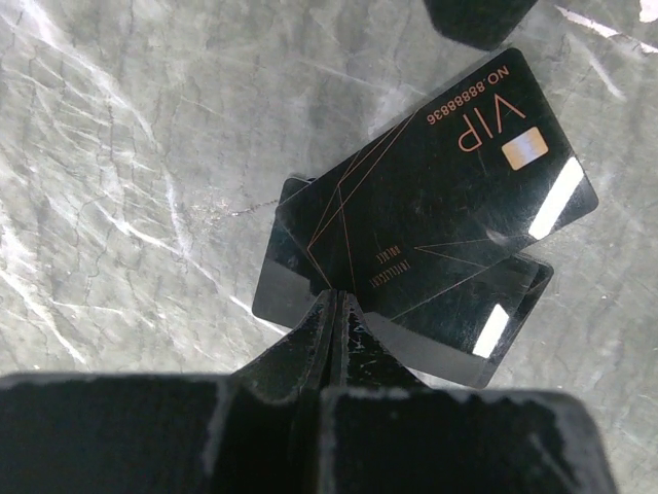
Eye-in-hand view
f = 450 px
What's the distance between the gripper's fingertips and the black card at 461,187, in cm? about 5 cm
